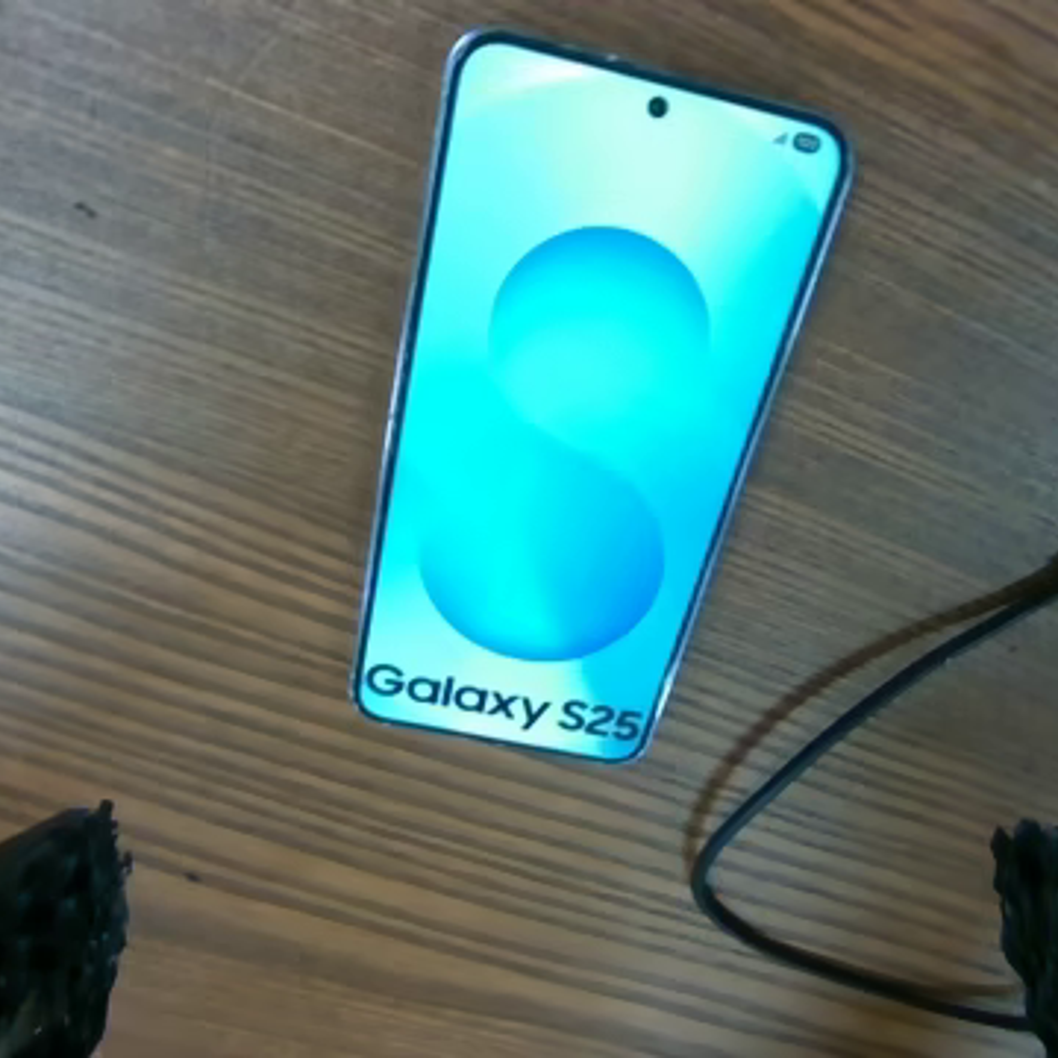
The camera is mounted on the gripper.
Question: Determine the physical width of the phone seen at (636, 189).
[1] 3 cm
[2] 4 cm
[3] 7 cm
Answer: [3] 7 cm

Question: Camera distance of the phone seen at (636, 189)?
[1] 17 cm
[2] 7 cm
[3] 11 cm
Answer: [1] 17 cm

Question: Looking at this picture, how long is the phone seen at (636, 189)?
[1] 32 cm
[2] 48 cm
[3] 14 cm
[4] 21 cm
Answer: [3] 14 cm

